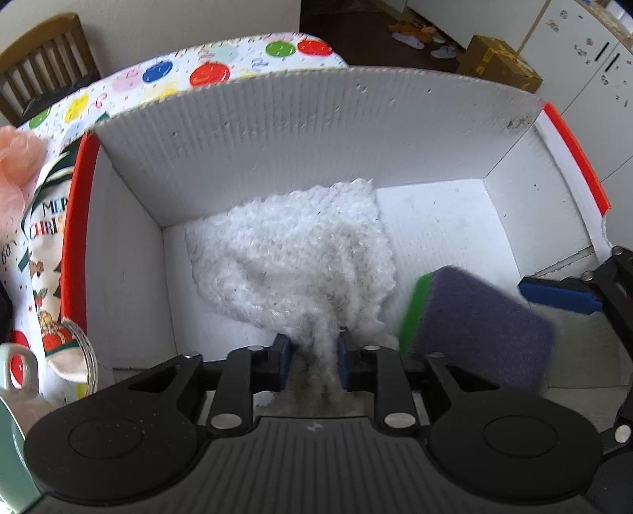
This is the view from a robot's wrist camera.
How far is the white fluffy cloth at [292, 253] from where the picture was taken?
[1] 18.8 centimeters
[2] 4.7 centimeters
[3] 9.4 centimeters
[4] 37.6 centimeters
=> [1]
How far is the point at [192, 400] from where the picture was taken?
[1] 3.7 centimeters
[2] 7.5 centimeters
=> [2]
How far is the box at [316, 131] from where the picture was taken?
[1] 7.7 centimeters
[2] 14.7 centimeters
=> [2]
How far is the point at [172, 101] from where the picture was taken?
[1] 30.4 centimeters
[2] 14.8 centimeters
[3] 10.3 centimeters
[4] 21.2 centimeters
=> [3]
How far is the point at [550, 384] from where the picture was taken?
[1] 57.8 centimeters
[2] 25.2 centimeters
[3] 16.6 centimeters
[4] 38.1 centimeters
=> [3]
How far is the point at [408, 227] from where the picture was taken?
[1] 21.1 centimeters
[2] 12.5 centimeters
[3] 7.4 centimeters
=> [1]
